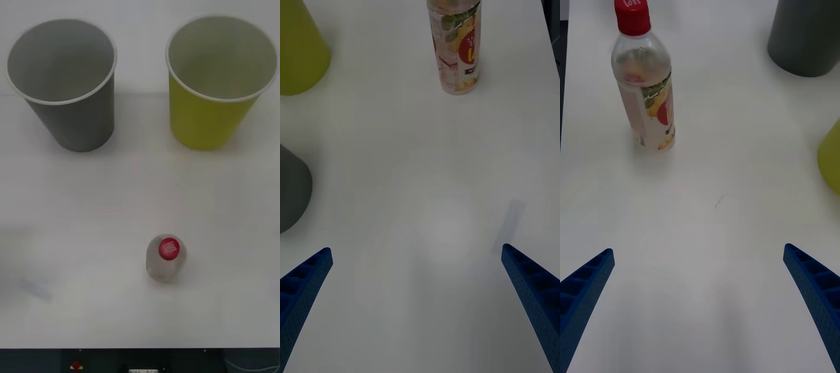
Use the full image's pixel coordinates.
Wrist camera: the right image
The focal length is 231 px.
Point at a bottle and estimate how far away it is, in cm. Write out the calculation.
Location: (645, 81)
Edges: (614, 76), (671, 73)
Apparent span = sqrt((671 - 614)^2 + (76 - 73)^2) = 57 px
Physical span: about 6.3 cm
Depth = focal length * physical span / apparent span = 231 * 6.3 / 57 = 25.5 cm
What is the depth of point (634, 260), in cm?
30.6
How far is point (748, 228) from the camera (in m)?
0.336
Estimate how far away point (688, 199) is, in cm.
34.9
